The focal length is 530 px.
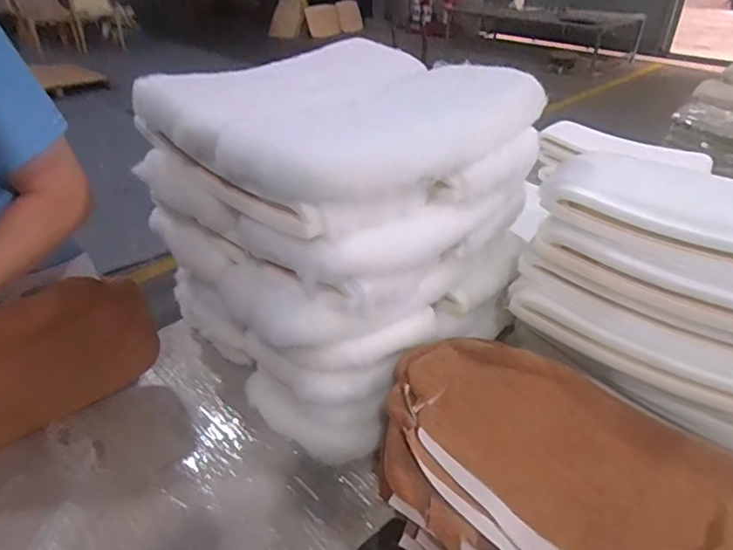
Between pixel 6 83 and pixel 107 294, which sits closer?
pixel 6 83

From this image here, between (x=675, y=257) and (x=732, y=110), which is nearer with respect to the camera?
(x=675, y=257)

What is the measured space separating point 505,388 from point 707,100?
7.364ft

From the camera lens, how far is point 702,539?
56.7 centimetres

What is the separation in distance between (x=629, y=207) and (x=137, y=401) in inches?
32.53

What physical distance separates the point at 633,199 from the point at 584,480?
38.0 cm

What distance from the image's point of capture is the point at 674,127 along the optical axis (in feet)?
7.855

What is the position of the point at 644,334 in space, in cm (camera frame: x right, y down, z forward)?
(40.0, 8.6, 76.9)

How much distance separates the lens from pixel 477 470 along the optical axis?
0.641m

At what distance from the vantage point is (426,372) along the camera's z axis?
28.14 inches

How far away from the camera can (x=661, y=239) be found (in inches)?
29.00

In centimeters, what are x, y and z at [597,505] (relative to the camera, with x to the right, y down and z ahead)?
(26.6, 26.6, 61.4)

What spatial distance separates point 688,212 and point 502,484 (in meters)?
0.436

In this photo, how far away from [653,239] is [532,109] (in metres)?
0.249

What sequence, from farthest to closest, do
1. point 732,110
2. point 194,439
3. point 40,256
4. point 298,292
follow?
point 732,110
point 194,439
point 40,256
point 298,292

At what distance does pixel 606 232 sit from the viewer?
761 millimetres

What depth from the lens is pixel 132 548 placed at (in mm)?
695

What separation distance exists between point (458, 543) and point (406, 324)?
0.922 ft

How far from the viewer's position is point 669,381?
2.482ft

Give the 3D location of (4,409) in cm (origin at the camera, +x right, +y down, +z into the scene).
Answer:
(-53.7, 19.9, 79.7)

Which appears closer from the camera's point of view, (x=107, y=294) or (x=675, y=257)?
(x=675, y=257)

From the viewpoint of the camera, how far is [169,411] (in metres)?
0.891

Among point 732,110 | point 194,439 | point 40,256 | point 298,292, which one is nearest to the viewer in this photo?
point 298,292
